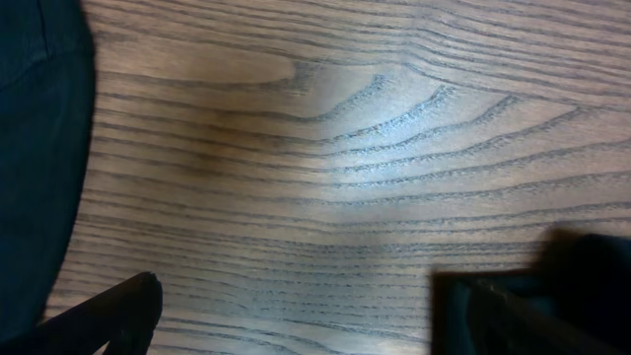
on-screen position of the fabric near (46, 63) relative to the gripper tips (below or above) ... above
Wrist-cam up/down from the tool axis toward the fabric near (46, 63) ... up
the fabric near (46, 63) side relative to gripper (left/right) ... left
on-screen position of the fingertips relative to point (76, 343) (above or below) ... above
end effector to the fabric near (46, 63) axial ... 2.6 inches
